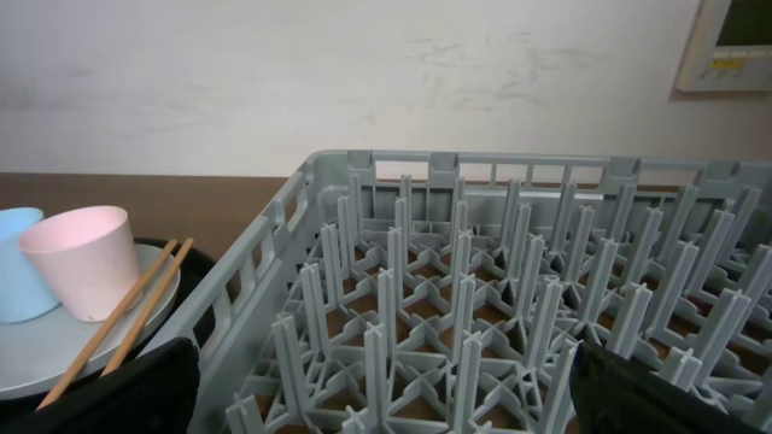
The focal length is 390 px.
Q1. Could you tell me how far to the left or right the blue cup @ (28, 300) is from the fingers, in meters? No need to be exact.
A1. Left 0.31 m

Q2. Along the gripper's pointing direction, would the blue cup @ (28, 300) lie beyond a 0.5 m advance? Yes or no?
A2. No

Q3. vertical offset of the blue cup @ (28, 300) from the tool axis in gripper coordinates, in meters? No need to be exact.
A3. Down 0.14 m

